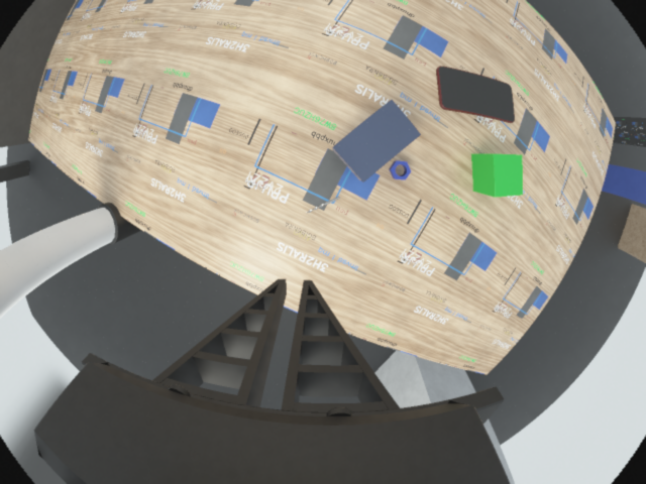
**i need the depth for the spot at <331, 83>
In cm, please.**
Somewhere near 27.2 cm.

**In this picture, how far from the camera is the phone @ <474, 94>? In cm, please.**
Roughly 25.1 cm.

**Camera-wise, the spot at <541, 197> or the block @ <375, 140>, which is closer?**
The block @ <375, 140>, I think.

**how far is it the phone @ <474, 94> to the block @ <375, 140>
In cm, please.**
20.1 cm

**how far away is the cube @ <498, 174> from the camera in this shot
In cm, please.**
About 24.3 cm.

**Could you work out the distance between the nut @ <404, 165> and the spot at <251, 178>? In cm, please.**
Estimated: 21.7 cm.

